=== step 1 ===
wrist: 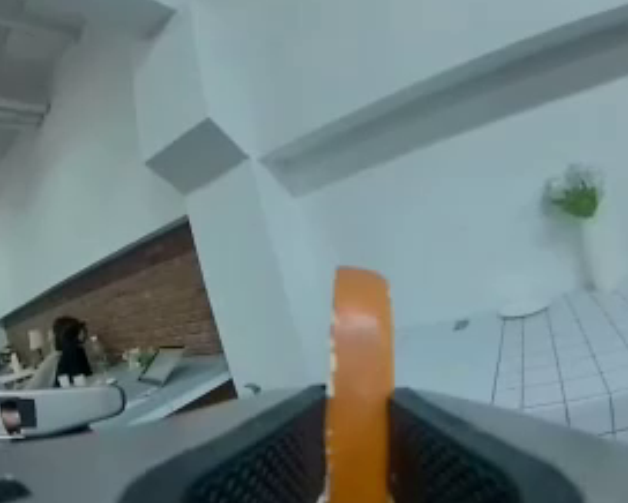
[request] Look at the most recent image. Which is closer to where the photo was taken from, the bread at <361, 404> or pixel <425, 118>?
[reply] The bread at <361, 404>.
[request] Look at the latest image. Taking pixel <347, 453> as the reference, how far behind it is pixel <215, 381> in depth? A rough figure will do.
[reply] 1.29m.
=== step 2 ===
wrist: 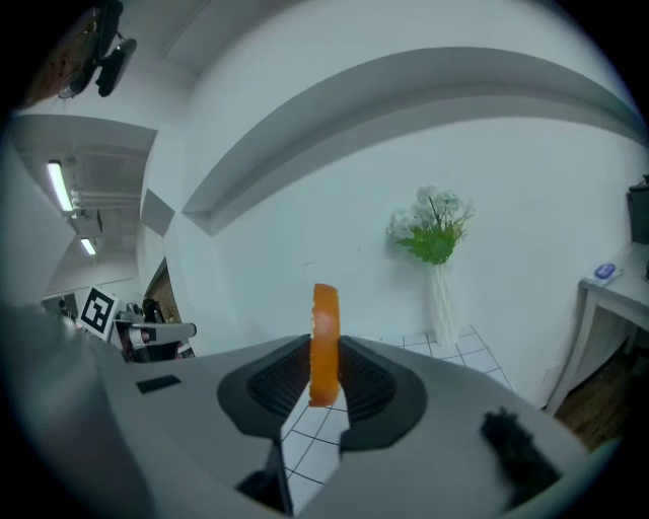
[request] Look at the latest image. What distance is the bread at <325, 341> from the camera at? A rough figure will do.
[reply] 0.10m.
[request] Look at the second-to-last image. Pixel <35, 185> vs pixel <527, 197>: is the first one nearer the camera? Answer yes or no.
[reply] No.
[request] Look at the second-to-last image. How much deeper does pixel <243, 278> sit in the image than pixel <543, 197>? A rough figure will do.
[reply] 0.39m.
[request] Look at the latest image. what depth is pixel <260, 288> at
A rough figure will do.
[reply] 0.62m.
